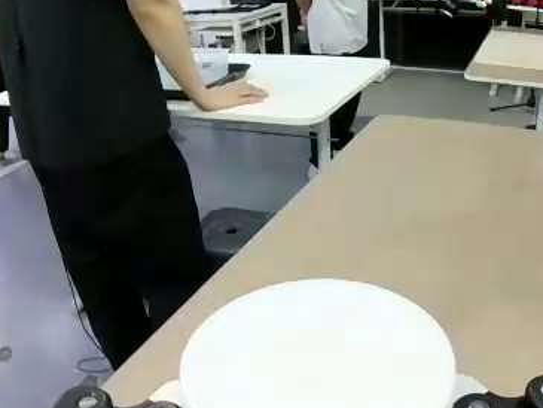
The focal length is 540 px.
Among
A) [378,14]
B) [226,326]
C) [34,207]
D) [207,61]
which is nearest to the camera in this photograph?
[226,326]

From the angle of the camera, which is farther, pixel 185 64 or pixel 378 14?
pixel 378 14

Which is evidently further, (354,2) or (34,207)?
(34,207)

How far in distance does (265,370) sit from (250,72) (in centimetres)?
149.2

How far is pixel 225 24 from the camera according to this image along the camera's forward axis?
3928mm

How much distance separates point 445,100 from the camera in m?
4.042

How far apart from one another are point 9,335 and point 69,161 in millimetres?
1237

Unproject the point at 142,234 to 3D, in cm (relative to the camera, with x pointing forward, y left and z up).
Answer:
(123.9, 30.4, -7.2)

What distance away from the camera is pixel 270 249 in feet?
2.153

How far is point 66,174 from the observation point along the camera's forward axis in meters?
1.133

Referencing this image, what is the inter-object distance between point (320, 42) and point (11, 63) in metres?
1.673

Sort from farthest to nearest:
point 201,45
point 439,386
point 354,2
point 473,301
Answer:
point 201,45, point 354,2, point 473,301, point 439,386

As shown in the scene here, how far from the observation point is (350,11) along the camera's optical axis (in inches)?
93.82

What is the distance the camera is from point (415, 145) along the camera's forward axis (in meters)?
0.924

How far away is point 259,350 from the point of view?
0.352 feet

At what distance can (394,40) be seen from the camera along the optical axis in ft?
15.786

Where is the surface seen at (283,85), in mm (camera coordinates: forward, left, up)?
(1364, -28, 304)

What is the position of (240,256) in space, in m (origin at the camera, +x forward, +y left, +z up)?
(0.649, 0.038, -0.064)

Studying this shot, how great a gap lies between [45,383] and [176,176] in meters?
1.015

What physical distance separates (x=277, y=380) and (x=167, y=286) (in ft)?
4.255

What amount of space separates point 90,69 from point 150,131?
190 mm

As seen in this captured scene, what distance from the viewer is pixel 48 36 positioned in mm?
969

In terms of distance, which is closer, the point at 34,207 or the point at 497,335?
the point at 497,335
